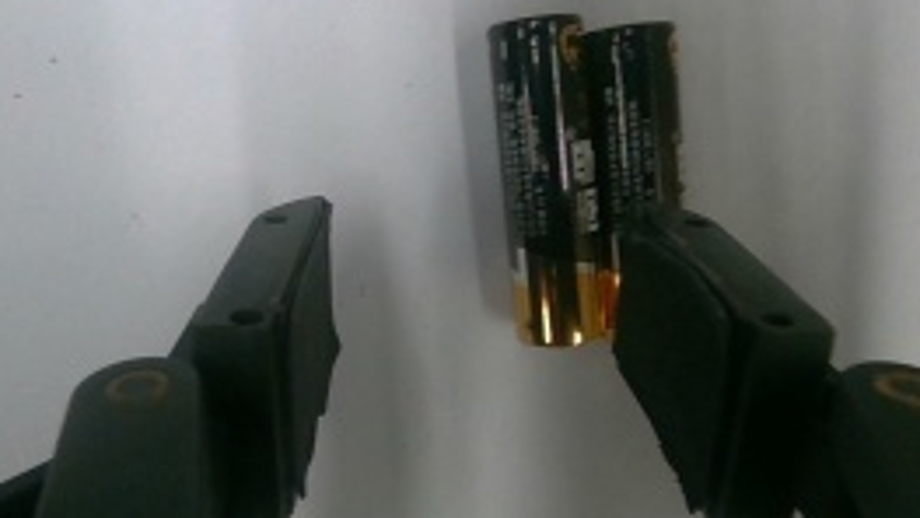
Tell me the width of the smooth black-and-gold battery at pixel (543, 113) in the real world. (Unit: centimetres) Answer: 1.3
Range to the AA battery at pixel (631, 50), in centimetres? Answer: 11.0
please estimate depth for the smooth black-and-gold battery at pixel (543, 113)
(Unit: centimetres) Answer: 10.9
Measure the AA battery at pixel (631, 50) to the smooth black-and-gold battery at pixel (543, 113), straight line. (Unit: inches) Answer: 0.6
